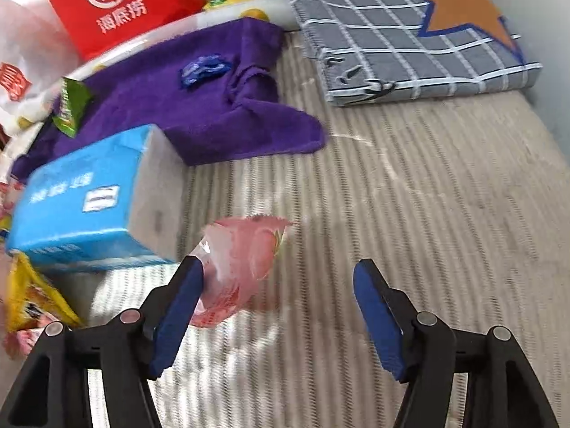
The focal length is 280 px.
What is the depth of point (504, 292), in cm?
11.9
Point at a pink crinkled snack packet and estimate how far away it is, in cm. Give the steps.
Location: (236, 251)
Opposite edges: (194, 249), (259, 281)
Size in pixels = √((259 − 194)² + (281 − 249)²) = 72 px
Real size ≈ 3.4 cm
Depth = focal length × real size ÷ size in pixels = 280 × 3.4 ÷ 72 = 13.2 cm
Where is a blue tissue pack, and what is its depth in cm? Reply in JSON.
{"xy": [104, 207], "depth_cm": 13.6}
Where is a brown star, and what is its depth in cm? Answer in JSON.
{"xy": [459, 5], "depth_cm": 22.2}
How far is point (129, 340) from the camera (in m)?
0.061
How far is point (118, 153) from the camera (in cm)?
15.8
